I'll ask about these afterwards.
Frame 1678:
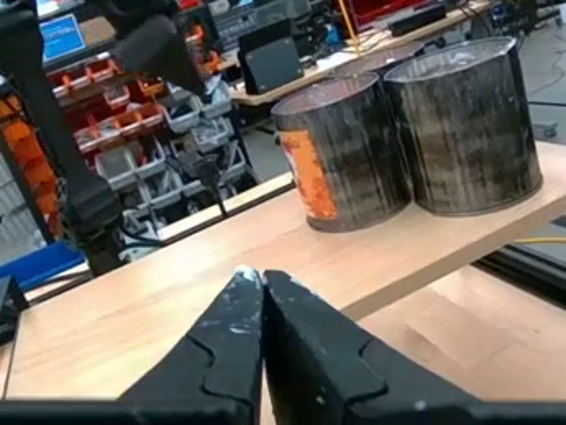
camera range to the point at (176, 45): 1.6 ft.
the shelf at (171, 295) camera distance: 1.2 ft.
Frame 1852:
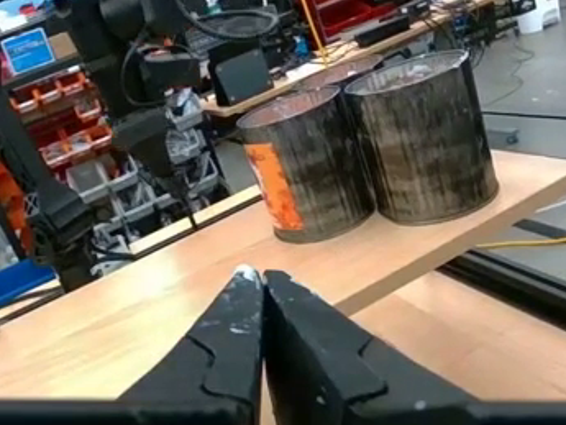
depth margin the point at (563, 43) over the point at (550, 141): 5.1 ft.
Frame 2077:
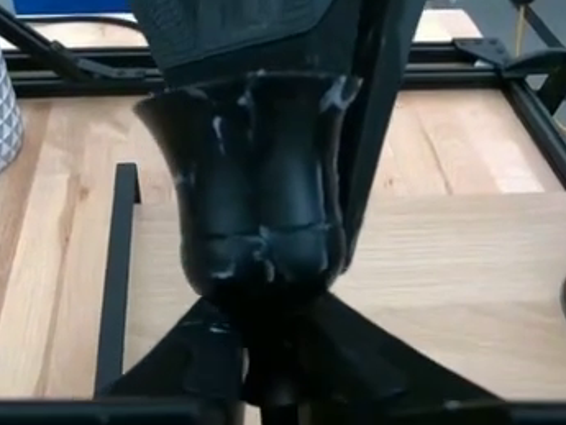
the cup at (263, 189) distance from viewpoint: 0.3 ft.
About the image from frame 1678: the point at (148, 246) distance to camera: 2.6 ft.
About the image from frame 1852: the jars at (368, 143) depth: 1.1 ft.
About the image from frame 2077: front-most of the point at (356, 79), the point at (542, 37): The point at (356, 79).
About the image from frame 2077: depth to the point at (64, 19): 2.3 ft.
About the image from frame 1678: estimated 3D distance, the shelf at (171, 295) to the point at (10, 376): 0.4 ft.
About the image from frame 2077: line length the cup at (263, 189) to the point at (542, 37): 8.8 ft.
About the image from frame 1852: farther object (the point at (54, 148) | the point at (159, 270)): The point at (54, 148).
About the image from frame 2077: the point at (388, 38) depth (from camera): 0.3 ft.
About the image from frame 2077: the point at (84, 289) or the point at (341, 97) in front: The point at (341, 97).
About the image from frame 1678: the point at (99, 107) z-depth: 7.7 ft.
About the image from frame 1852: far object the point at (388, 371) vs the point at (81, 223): The point at (81, 223).
